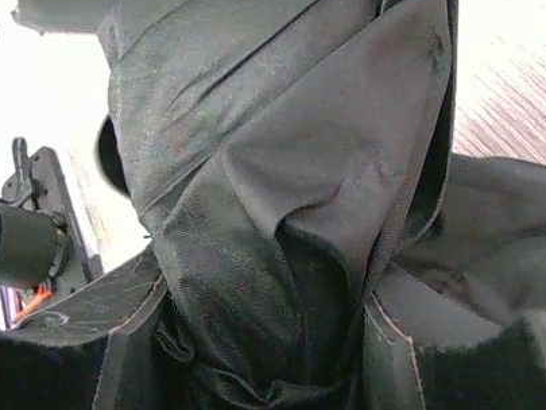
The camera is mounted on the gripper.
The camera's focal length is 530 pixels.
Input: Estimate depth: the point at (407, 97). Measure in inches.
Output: 3.6 inches
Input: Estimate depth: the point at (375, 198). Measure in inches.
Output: 3.5 inches
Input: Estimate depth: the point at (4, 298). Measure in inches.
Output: 18.6 inches
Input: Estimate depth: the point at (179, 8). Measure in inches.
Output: 3.4 inches
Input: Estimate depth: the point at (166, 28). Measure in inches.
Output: 3.4 inches
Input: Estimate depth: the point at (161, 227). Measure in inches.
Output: 3.4 inches
